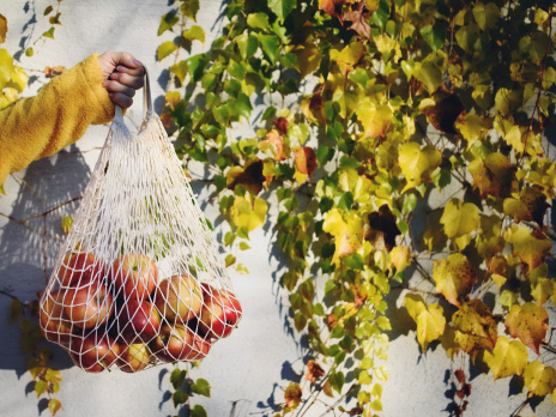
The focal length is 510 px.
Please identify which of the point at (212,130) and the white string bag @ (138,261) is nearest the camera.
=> white string bag @ (138,261)
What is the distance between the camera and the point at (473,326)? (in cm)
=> 102.5
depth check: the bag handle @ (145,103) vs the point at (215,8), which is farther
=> point at (215,8)
